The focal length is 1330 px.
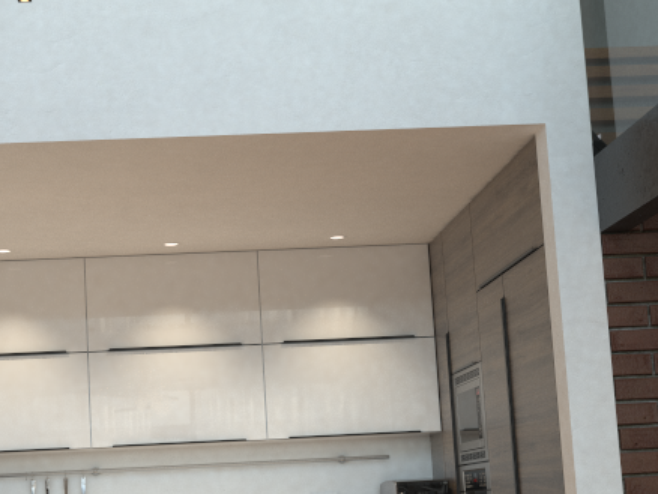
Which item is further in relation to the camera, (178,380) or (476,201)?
(178,380)

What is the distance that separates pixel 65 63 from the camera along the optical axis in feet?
15.0

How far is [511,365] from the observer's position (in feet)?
17.3

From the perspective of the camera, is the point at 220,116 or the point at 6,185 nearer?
the point at 220,116

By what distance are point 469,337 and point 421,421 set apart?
790 mm

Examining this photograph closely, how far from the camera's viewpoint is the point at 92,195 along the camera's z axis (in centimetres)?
532

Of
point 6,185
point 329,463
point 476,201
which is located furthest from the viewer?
point 329,463

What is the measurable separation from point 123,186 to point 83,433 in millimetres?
1675

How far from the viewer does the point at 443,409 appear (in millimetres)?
6537

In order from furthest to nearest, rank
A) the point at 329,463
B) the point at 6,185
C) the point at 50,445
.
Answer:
the point at 329,463, the point at 50,445, the point at 6,185

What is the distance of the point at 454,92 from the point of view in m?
4.72

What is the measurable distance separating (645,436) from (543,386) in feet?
1.43

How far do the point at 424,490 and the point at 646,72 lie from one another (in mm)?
2710

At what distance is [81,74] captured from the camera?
458 centimetres

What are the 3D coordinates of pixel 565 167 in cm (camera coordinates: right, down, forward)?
(81, -27, 472)

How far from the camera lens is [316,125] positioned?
183 inches

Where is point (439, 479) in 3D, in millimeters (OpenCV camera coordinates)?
(529, 1120, 6401)

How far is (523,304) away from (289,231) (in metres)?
1.53

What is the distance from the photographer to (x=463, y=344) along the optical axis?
239 inches

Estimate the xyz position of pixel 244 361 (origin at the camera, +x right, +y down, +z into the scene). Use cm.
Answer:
(-42, 56, 654)

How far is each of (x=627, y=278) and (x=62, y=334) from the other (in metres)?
2.95

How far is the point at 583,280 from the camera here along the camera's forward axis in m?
4.65

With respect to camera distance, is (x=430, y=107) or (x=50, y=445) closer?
(x=430, y=107)
